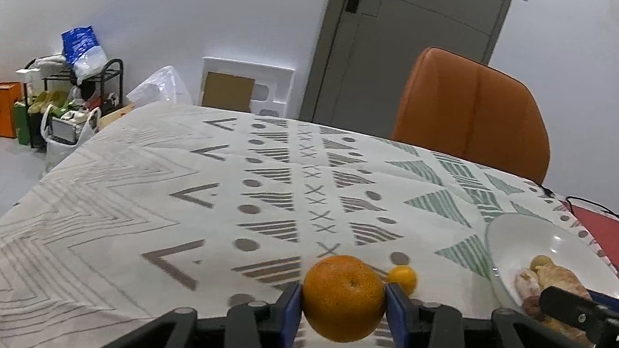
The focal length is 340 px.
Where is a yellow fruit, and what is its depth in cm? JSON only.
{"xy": [342, 303], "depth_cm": 12.6}
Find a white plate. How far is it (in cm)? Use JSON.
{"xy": [515, 237], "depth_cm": 31.8}
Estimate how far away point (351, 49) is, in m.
1.502
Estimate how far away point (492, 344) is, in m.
0.087
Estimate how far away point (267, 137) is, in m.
0.405
